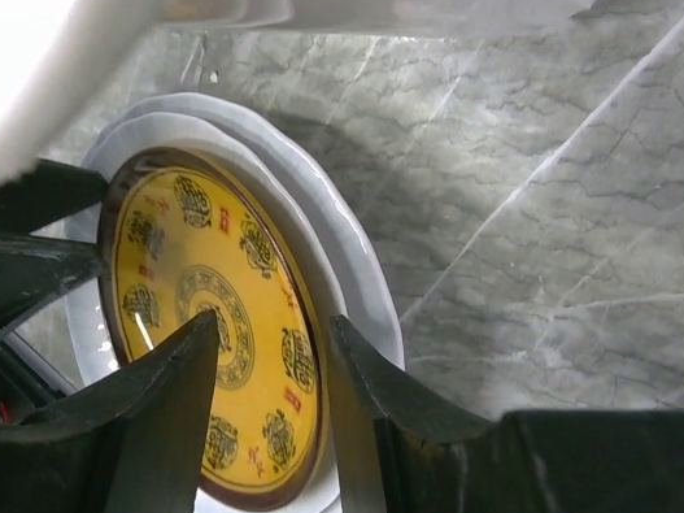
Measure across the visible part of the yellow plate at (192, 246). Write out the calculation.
True size ≈ 14.9 cm
Edges: (130, 159), (297, 493)
Size in the image = √((297 − 130)² + (493 − 159)²) = 373 px
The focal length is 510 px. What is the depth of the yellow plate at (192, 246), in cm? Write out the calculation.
Depth = focal length × true size / size in the image = 510 × 14.9 / 373 = 20.4 cm
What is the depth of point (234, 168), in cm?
17.8
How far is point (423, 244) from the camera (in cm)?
19.1
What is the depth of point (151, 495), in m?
0.079
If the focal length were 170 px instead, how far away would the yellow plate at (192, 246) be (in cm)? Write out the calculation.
Depth = focal length × true size / size in the image = 170 × 14.9 / 373 = 6.8 cm
